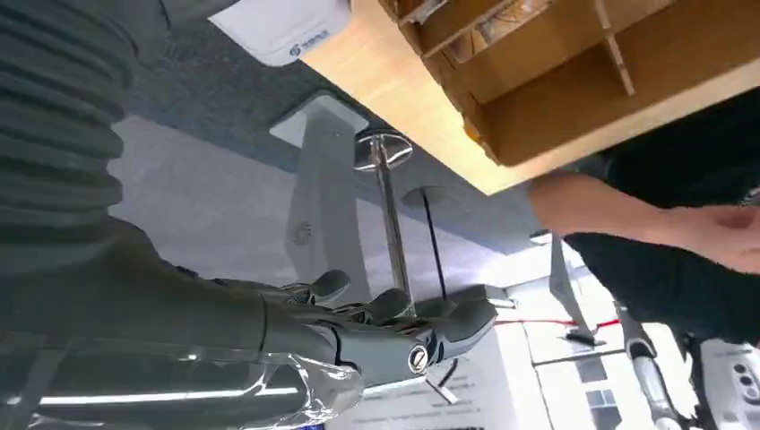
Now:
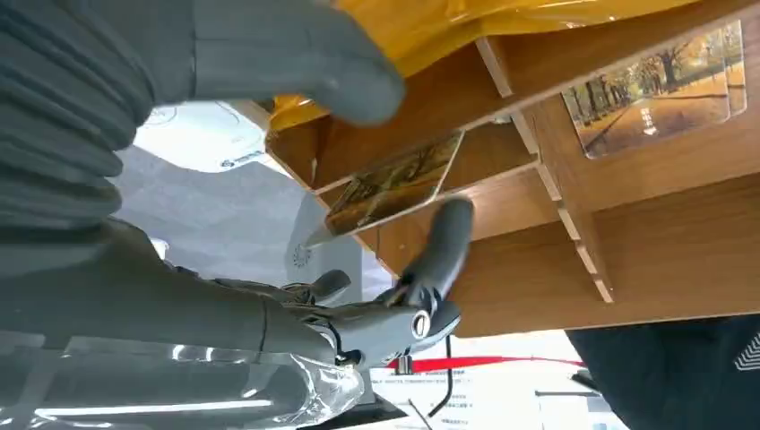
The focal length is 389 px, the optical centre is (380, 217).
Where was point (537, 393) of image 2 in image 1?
[533, 364]
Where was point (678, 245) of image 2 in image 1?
[679, 38]
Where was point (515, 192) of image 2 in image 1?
[545, 29]
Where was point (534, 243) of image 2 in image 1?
[562, 76]
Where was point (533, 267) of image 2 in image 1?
[565, 93]
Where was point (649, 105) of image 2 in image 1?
out of view
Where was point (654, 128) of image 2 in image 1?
out of view
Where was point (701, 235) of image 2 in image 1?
[696, 25]
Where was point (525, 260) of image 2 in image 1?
[557, 91]
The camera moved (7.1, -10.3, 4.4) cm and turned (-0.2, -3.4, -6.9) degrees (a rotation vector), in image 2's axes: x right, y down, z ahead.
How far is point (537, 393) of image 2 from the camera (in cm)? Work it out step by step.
Match in image 1: (533, 364)
Lens distortion: small
Without the rotation = (533, 364) rotated by (0.2, 3.4, 6.9) degrees = (541, 385)
Disparity in y = 385 − 393 = -8 px, too small to triangulate
Depth by eye ≈ 558.4 cm
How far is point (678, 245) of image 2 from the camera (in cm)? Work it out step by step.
Match in image 1: (679, 38)
Lens distortion: small
Without the rotation = (679, 38) rotated by (0.2, 3.4, 6.9) degrees = (739, 68)
Disparity in y = 68 − 245 = -177 px
Pixels from centre = 68 − 217 = -149 px
Depth = (focal length × move down − pixels from centre × move ahead) / disparity = (389 × (-10.3) − (-149) × 4.4) / (-177) = (-4006.7 − (-655.6)) / (-177) = -3351.1 / (-177) = 18.9 cm
